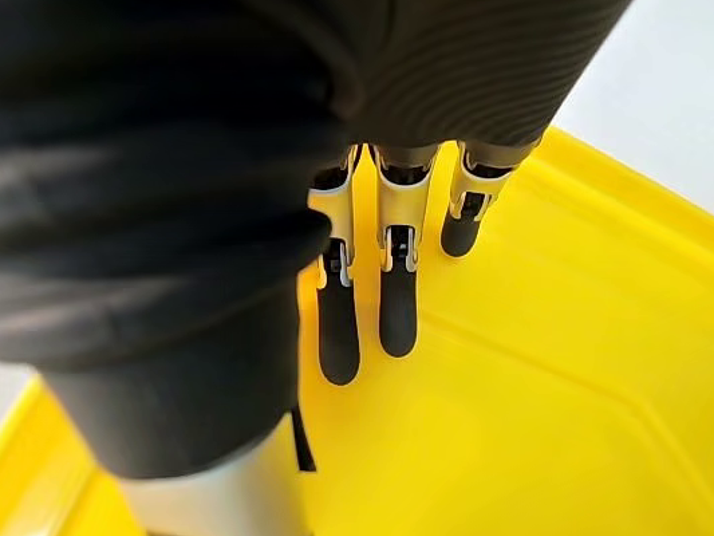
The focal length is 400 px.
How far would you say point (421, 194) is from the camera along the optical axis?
0.134 m

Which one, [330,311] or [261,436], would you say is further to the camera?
[330,311]

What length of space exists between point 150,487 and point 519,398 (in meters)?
0.149

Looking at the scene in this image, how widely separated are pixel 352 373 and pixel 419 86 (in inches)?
4.27

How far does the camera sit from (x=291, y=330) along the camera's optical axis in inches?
2.61

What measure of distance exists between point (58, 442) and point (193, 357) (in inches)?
4.43

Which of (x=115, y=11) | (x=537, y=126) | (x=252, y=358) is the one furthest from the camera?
(x=537, y=126)

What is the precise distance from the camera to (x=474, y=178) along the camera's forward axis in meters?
0.127

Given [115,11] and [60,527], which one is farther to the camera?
[60,527]

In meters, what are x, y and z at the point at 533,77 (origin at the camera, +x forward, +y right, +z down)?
(0.068, 0.029, -0.031)

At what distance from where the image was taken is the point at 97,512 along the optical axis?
0.110 meters

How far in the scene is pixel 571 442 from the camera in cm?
17.0

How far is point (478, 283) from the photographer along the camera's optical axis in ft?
0.583

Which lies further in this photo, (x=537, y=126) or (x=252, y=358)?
(x=537, y=126)

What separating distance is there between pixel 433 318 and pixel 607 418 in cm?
9.1

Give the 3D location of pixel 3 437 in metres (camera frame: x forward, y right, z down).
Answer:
(0.132, -0.114, 0.055)

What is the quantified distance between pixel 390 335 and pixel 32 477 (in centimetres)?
12.3

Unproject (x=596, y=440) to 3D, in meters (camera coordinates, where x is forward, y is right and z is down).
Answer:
(0.173, 0.105, 0.075)

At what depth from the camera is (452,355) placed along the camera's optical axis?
169 mm

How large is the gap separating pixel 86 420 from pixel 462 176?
0.113 meters

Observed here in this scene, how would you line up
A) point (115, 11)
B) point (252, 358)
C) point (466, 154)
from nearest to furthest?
1. point (115, 11)
2. point (252, 358)
3. point (466, 154)

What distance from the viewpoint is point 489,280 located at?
0.179 m

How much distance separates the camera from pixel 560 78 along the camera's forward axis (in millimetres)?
71
